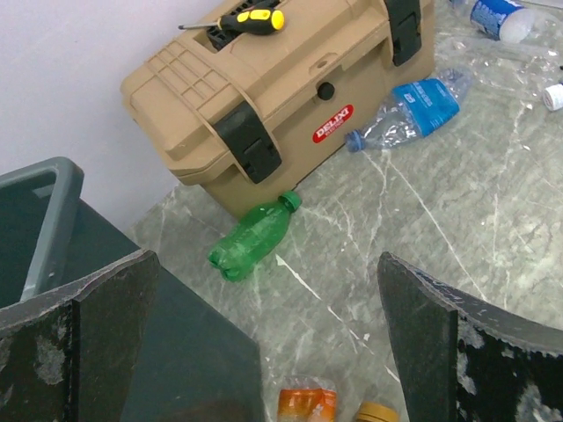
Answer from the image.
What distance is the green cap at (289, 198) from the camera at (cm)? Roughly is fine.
Looks like 57 cm.
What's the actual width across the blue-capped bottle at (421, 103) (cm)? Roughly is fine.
9 cm
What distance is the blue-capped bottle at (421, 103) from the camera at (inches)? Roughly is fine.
Roughly 22 in.
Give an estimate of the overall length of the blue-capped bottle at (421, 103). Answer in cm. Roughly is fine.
Maybe 20 cm.
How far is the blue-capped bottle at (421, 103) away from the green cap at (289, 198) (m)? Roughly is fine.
Straight line: 0.24 m.
